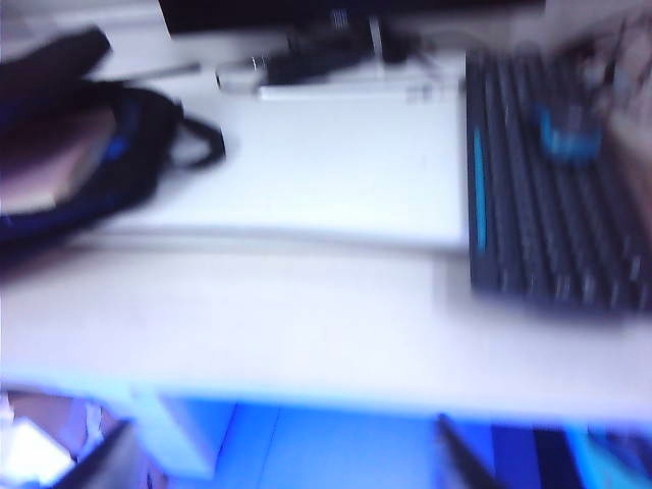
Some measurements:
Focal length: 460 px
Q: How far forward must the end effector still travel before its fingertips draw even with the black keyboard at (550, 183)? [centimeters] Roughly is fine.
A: 33 centimeters ahead.
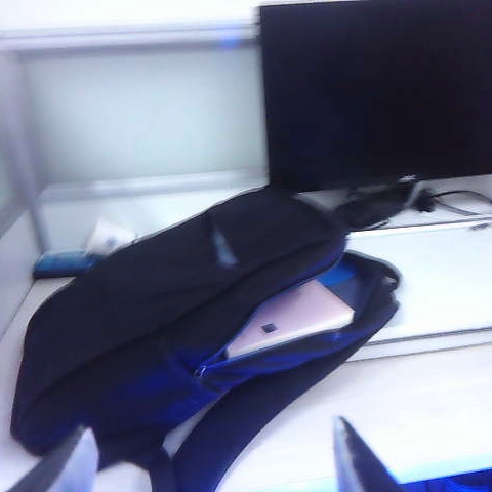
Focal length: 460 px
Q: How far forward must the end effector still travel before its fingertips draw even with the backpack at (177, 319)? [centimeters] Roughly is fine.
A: 33 centimeters ahead.
